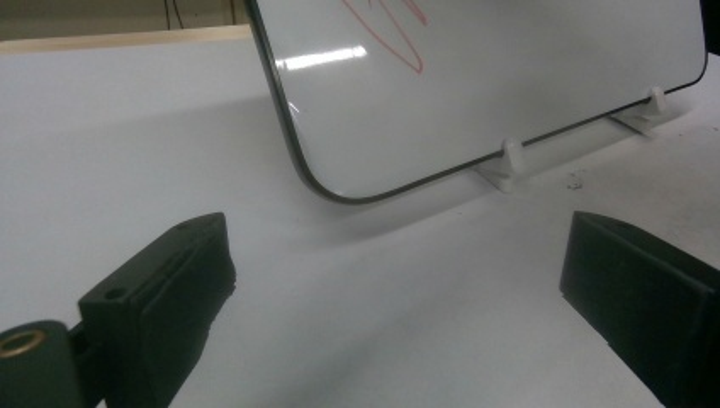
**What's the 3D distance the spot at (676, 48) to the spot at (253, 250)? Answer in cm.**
Roughly 37.7 centimeters in a straight line.

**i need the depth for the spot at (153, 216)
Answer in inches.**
Roughly 7.5 inches from the viewpoint.

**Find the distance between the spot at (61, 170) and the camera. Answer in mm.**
Estimated at 207 millimeters.

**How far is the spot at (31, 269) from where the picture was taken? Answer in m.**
About 0.162 meters.

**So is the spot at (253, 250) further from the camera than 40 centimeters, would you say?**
No.

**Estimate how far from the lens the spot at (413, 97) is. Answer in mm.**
I'd say 189 millimeters.

